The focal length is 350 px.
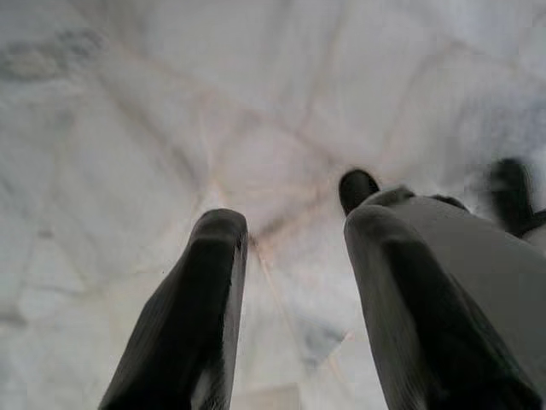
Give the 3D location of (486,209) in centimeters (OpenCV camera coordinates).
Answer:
(36.2, 1.0, 59.1)

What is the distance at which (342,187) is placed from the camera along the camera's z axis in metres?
0.612

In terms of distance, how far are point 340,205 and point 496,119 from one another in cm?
29.5

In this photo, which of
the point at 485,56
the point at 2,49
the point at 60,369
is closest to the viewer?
the point at 485,56

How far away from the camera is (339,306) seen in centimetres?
64.6

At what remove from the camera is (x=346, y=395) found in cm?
67.5

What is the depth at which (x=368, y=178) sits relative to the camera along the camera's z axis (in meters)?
0.603

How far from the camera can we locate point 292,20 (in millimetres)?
591

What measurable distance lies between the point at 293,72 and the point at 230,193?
0.245 meters

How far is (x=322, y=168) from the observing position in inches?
24.36

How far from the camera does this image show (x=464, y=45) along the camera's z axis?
56.2 cm

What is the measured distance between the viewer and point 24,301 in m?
0.829

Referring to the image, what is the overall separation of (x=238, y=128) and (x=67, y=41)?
1.289 feet

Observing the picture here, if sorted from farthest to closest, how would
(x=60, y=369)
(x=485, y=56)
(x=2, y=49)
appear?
(x=60, y=369) > (x=2, y=49) > (x=485, y=56)

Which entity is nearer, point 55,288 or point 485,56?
point 485,56

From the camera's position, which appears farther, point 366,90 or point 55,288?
point 55,288

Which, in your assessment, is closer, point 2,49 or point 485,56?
point 485,56

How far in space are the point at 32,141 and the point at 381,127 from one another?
751 mm

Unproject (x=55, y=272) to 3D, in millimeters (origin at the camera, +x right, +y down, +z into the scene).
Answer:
(-513, 160, 793)

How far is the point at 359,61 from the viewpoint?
0.585m

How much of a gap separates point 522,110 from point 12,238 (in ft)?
3.556

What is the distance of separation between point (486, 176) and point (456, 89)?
15.6 centimetres

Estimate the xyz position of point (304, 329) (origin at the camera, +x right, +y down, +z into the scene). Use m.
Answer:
(0.055, 0.240, 0.659)
